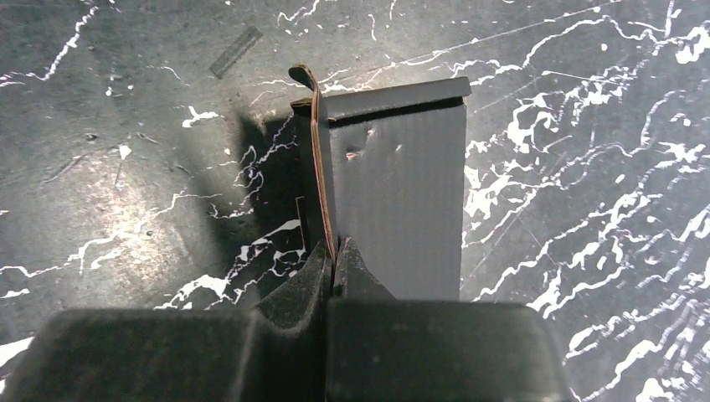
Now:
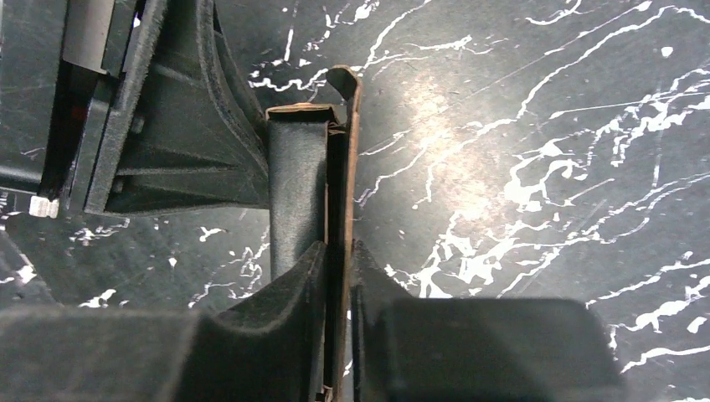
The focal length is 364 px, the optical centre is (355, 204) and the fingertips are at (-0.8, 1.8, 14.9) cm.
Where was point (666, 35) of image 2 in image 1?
[605, 35]
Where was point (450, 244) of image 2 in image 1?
[463, 173]
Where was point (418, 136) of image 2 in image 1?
[452, 60]
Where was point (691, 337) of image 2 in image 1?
[598, 273]
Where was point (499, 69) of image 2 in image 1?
[516, 20]
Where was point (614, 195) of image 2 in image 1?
[570, 149]
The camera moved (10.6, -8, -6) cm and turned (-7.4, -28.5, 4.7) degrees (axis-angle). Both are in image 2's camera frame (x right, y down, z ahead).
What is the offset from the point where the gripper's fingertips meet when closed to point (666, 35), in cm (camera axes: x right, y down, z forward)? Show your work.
In image 1: (605, 35)
Lens distortion: small
Corrected for the turn = (605, 35) rotated by (7.4, 28.5, -4.7) degrees = (1109, -265)
Parallax in x = 1109 - 666 = 443 px
Pixels from centre = 1109 - 355 = 754 px
Depth = (focal length * move right - pixels from centre * move ahead) / parallax = (364 * 10.6 - 754 * (-6)) / 443 = (3858.4 - (-4524)) / 443 = 8382.4 / 443 = 18.9 cm
Right of the camera: about 16.4 cm
Down from the camera: about -8.9 cm
Offset = (right, down, depth) - fingertips = (16.4, -8.9, 18.9) - (-0.8, 1.8, 14.9) = (17.2, -10.7, 4.0) cm
Between the fingers? no
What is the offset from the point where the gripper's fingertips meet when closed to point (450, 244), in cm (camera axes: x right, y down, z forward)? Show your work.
In image 1: (463, 173)
Lens distortion: small
Corrected for the turn = (463, 173) rotated by (7.4, 28.5, -4.7) degrees = (720, 82)
Parallax in x = 720 - 450 = 270 px
Pixels from centre = 720 - 355 = 365 px
Depth = (focal length * move right - pixels from centre * move ahead) / parallax = (364 * 10.6 - 365 * (-6)) / 270 = (3858.4 - (-2190)) / 270 = 6048.4 / 270 = 22.4 cm
Right of the camera = (x - centre x) * depth / focal length = (450 - 355) * 22.4 / 364 = 5.8 cm
Down from the camera = (y - centre y) * depth / focal length = (244 - 204) * 22.4 / 364 = 2.5 cm
Offset = (right, down, depth) - fingertips = (5.8, 2.5, 22.4) - (-0.8, 1.8, 14.9) = (6.6, 0.7, 7.5) cm
Between the fingers? no
